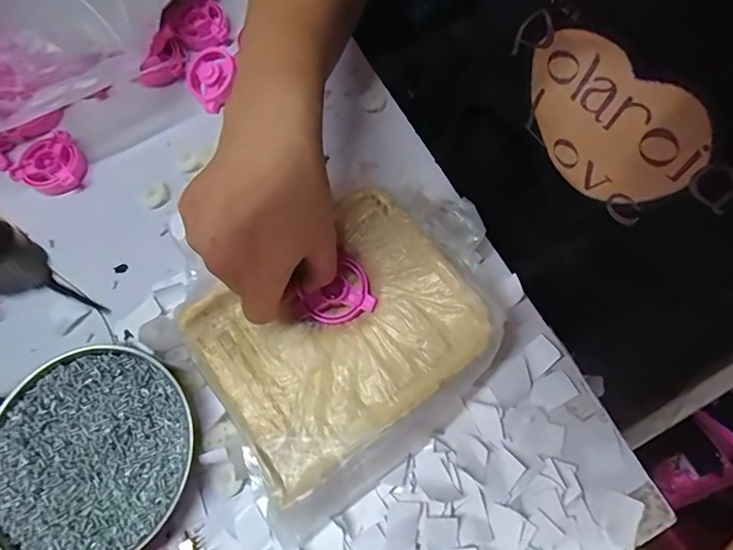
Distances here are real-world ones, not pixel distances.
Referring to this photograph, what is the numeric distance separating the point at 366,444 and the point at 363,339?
2.64 inches

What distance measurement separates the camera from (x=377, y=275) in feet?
1.062

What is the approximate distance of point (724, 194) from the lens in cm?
19.6

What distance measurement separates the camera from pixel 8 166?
16.11 inches

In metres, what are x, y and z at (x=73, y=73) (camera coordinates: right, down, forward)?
(-0.216, -0.150, 0.348)

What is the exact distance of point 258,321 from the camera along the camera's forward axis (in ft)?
0.965

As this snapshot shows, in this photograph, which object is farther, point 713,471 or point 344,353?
point 713,471

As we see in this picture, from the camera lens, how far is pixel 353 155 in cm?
38.9

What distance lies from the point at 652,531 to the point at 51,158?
1.703 feet

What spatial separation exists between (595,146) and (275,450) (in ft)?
0.847

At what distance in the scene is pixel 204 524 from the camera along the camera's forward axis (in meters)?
0.307

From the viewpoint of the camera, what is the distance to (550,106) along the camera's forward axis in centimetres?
25.3

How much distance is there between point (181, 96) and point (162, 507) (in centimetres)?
33.2

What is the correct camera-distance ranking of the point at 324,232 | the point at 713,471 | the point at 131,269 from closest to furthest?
the point at 324,232 → the point at 131,269 → the point at 713,471

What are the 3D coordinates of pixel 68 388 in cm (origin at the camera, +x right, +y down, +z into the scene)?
(-20.3, 7.7, 32.4)

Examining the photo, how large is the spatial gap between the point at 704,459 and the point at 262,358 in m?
0.617

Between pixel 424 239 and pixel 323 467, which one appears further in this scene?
pixel 424 239

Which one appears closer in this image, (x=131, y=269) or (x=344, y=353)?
(x=344, y=353)

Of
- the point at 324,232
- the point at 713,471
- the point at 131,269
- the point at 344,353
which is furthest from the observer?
the point at 713,471

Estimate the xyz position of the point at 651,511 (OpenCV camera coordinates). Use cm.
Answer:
(18.2, 15.1, 28.9)

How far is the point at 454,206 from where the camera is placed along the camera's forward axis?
1.055 ft

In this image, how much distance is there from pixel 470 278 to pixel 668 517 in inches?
7.64

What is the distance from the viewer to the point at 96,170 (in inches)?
15.66
